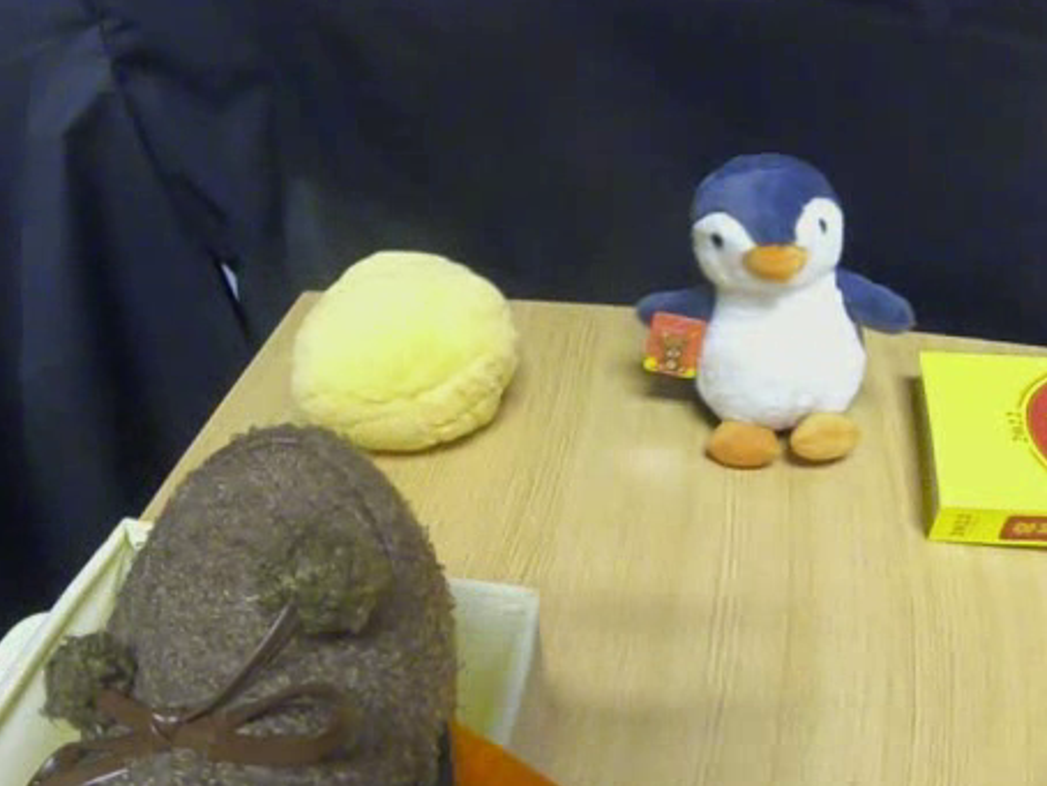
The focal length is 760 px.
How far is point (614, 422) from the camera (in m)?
0.555
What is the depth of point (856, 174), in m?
0.556
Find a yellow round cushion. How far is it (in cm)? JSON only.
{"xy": [407, 333], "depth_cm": 49.7}
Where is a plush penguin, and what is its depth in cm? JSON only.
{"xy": [787, 310], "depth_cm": 44.3}
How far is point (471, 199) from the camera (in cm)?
78.0
